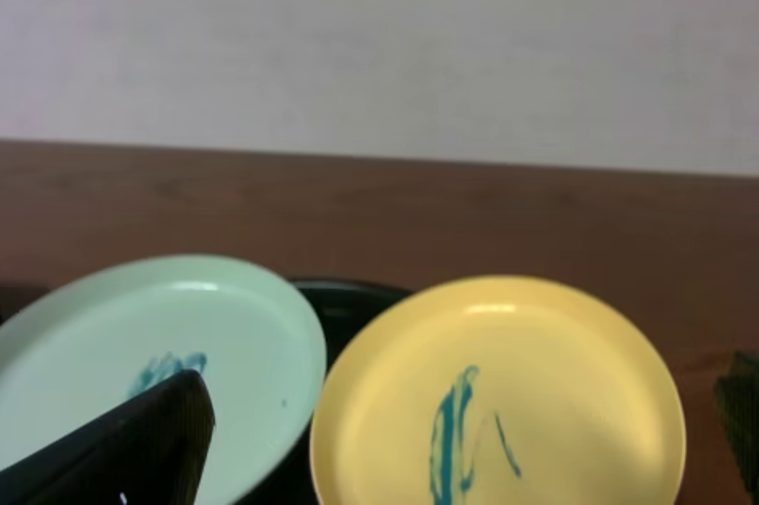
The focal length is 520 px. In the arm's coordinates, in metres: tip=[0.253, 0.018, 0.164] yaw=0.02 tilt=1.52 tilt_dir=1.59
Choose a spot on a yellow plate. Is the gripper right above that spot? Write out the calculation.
Yellow plate: pixel (499, 401)
Going straight down, the gripper lands: below the image
Offset right in the image ≈ 0.030 m
Offset up in the image ≈ 0.136 m
Image right, in the arm's axes = (cos(yaw), sin(yaw)) = (cos(0.02), sin(0.02)) = (1.000, 0.020)
Image up, in the arm's axes = (-sin(yaw), cos(yaw)) = (-0.020, 1.000)
Move = offset right * image right + offset up * image up = 0.030 * (1.000, 0.020) + 0.136 * (-0.020, 1.000) = (0.027, 0.137) m
New position = tip + move = (0.253, 0.018) + (0.027, 0.137) = (0.280, 0.155) m
Length of the move = sqrt(0.027^2 + 0.137^2) = 0.140 m
Lined up (within 0.02 m)? 0.140 >= 0.02, so no
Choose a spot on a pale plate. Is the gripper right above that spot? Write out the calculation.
Pale plate: pixel (207, 313)
Going straight down, the gripper lands: below the image
Offset right in the image ≈ -0.153 m
Offset up in the image ≈ 0.196 m
Image right, in the arm's axes = (cos(yaw), sin(yaw)) = (cos(0.02), sin(0.02)) = (1.000, 0.020)
Image up, in the arm's axes = (-sin(yaw), cos(yaw)) = (-0.020, 1.000)
Move = offset right * image right + offset up * image up = -0.153 * (1.000, 0.020) + 0.196 * (-0.020, 1.000) = (-0.157, 0.193) m
New position = tip + move = (0.253, 0.018) + (-0.157, 0.193) = (0.096, 0.211) m
Length of the move = sqrt((-0.157)^2 + 0.193^2) = 0.249 m
Lined up (within 0.02 m)? 0.249 >= 0.02, so no
